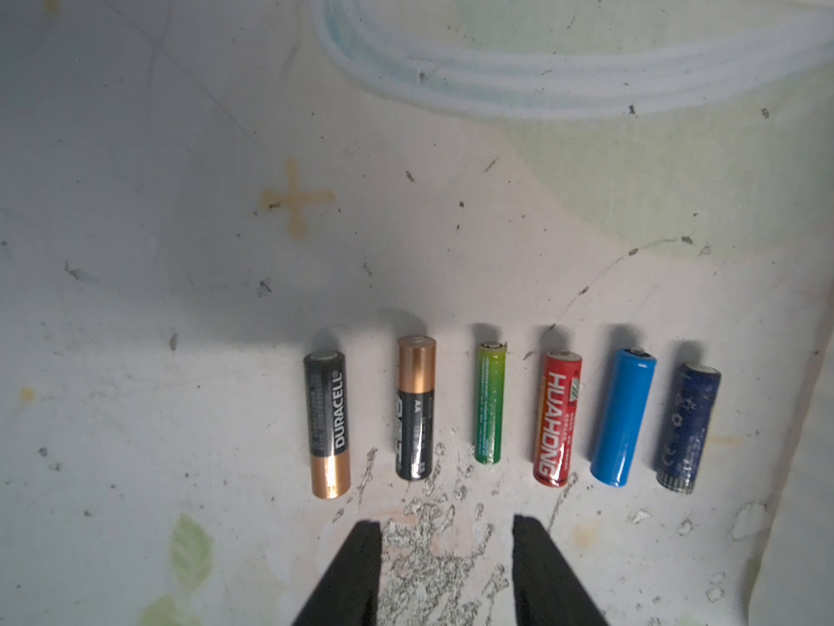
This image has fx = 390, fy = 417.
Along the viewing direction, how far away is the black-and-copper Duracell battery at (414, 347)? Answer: Around 130 millimetres.
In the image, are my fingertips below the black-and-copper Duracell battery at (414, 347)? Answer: Yes.
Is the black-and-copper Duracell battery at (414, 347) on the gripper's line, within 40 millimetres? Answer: Yes.
